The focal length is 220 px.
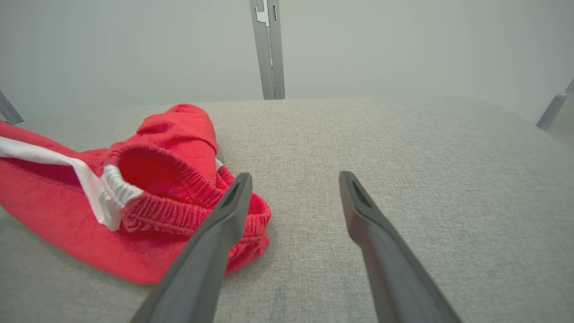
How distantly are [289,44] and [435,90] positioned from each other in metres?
0.492

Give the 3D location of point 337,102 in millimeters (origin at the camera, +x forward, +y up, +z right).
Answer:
(403, 107, 93)

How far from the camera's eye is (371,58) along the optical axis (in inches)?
25.95

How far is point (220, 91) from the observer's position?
0.731 metres

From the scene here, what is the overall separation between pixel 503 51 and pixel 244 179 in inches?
35.94

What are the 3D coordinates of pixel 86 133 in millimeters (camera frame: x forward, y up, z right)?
(355, 46, -329)

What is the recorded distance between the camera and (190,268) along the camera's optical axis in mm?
62

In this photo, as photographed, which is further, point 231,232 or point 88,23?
point 88,23

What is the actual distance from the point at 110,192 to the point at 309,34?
65.2 centimetres

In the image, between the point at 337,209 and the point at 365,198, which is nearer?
the point at 365,198

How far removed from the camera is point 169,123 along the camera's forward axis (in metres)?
0.222

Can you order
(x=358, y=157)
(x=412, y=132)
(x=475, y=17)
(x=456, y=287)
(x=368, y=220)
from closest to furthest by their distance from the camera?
(x=368, y=220), (x=456, y=287), (x=358, y=157), (x=412, y=132), (x=475, y=17)

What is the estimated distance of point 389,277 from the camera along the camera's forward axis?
0.202 feet

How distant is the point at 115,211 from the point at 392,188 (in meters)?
0.233

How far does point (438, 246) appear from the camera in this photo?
174 mm

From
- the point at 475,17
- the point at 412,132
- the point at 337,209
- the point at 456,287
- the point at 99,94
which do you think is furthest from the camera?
the point at 99,94

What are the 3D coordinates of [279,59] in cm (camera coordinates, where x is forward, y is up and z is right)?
(67.1, 30.9, -2.1)

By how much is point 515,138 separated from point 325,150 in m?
0.259

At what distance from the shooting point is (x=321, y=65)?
67.6 centimetres

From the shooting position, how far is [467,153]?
0.850 feet

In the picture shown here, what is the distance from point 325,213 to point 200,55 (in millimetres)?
662

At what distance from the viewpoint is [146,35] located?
633 millimetres

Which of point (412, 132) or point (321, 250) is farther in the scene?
point (412, 132)
